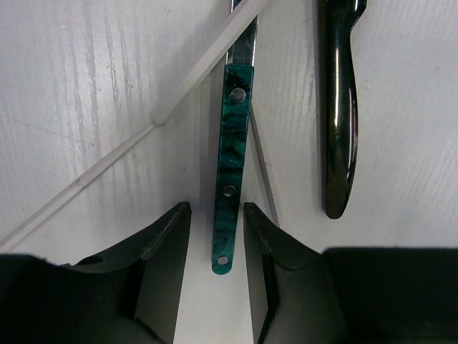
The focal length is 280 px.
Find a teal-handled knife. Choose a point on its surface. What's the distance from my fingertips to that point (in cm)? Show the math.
Where the fingertips would meet: at (215, 208), depth ~ 14.9 cm
Teal-handled knife: at (239, 71), depth ~ 11.5 cm
Forward = object depth - fingertip depth = 11.5 - 14.9 = -3.4 cm
Right of the fingertips ~ 1.1 cm
Down from the fingertips ~ -6.0 cm
Total distance = sqrt(forward**2 + right**2 + down**2) = sqrt((-3.4)**2 + 1.1**2 + (-6.0)**2) = 7.0 cm
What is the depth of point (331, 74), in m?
0.123
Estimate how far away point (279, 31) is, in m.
0.117
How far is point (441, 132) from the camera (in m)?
0.146
